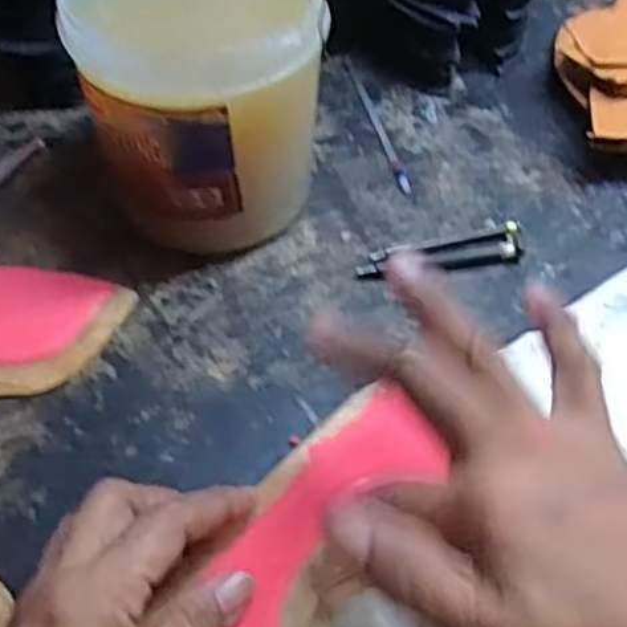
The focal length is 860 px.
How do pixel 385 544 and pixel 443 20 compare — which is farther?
pixel 443 20

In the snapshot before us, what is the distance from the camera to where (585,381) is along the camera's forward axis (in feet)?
0.937

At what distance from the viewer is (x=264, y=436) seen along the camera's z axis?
389 millimetres

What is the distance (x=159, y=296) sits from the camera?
0.439 m

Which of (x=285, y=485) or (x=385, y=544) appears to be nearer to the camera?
(x=385, y=544)

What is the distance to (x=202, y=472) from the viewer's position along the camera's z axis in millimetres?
378

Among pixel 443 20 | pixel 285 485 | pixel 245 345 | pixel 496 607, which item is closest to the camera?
pixel 496 607

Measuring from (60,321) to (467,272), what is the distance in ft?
0.683

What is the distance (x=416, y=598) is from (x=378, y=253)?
25.6 centimetres

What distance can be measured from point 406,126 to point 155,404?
9.47 inches

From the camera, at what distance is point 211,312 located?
17.05 inches

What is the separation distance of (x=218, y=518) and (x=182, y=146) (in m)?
0.172

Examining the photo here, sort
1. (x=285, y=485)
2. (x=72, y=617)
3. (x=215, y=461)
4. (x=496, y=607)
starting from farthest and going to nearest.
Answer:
(x=215, y=461), (x=285, y=485), (x=72, y=617), (x=496, y=607)

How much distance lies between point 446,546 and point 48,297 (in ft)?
0.882

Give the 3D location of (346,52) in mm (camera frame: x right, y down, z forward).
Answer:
(22, -172, 562)

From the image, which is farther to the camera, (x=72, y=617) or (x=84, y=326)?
(x=84, y=326)

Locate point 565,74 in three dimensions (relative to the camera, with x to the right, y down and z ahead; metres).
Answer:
(0.158, -0.149, 0.529)

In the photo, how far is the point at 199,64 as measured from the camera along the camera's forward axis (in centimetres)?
37.4

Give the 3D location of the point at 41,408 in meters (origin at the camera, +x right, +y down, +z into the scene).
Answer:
(-0.123, 0.043, 0.397)

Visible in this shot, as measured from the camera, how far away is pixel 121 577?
272 mm

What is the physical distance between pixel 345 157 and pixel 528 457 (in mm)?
297

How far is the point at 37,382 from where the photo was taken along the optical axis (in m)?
0.404

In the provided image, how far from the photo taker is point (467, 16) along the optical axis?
1.676 feet
